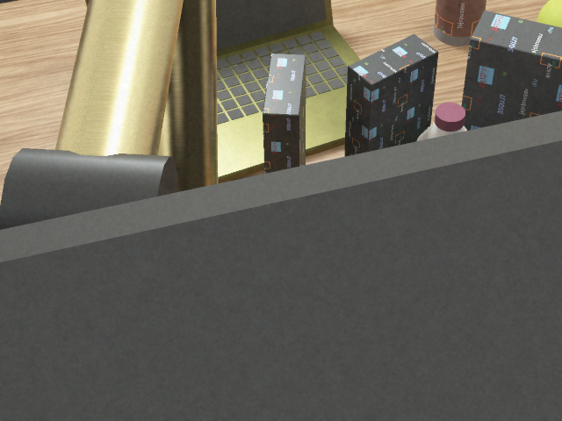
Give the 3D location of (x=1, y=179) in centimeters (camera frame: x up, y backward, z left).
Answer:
(3.6, -129.9, 31.9)

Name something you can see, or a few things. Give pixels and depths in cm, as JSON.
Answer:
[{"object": "box", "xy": [390, 96], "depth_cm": 116.4}]

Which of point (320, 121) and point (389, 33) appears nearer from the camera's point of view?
point (320, 121)

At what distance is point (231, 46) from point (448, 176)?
0.912 m

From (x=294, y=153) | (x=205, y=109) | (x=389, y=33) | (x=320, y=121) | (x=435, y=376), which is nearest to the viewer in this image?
(x=435, y=376)

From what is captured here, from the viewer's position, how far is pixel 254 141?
1.320 meters

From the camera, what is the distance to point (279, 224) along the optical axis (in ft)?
1.772

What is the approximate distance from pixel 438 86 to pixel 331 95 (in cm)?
13.7

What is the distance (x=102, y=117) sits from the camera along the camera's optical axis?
2.225 feet

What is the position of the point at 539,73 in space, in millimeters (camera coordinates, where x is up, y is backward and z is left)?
(135, -1118, -254)

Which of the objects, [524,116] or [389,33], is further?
[389,33]

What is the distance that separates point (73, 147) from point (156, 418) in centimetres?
16.7

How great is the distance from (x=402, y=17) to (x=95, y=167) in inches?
36.30

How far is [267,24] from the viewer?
1436 millimetres

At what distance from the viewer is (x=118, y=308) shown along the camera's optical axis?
54.9 cm

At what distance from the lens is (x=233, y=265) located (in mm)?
551

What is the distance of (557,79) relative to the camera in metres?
1.115

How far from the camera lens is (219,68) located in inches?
55.60
